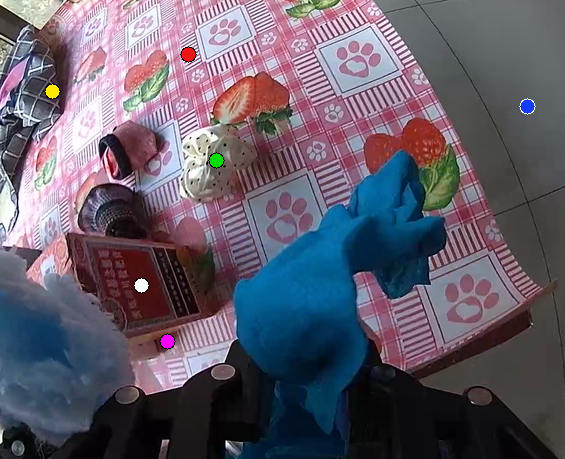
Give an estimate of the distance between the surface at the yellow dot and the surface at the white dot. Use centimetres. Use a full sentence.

The estimated distance from the surface at the white dot to the surface at the yellow dot is 45.8cm.

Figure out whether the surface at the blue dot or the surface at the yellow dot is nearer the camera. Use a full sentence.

Comparing how far the surface at the yellow dot and the surface at the blue dot are from the camera, the nearer is the surface at the yellow dot.

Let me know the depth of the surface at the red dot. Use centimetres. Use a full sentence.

Looking through the camera, the surface at the red dot is about 34.4cm away.

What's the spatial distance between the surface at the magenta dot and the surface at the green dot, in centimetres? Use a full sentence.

The segment joining the surface at the magenta dot and the surface at the green dot has a length of 20.2cm.

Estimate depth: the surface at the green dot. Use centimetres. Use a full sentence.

In camera coordinates, the surface at the green dot has a depth of 24.5cm.

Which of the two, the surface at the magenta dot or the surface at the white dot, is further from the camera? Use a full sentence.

As for the surface at the magenta dot and the surface at the white dot, the farther away is the surface at the magenta dot.

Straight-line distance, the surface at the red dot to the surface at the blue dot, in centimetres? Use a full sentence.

The distance from the surface at the red dot to the surface at the blue dot is 93.2cm.

